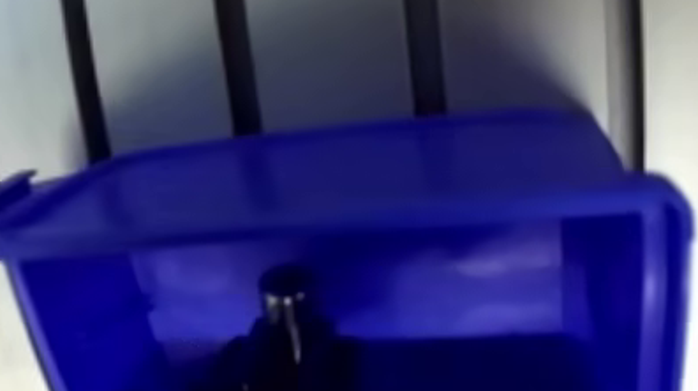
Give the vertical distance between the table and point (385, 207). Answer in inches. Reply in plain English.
Measured up from the table, point (385, 207) is at 3.0 inches.

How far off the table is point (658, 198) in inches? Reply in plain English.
Relative to the table, the height of point (658, 198) is 3.0 inches.

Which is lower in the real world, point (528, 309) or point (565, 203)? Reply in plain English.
Of point (528, 309) and point (565, 203), point (528, 309) is lower.

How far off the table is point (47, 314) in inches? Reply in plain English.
Measured up from the table, point (47, 314) is at 1.3 inches.

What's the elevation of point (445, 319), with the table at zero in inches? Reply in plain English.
Relative to the table, the height of point (445, 319) is 0.0 inches.

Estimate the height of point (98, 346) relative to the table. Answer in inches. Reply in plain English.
Point (98, 346) is 0.9 inches above the table.

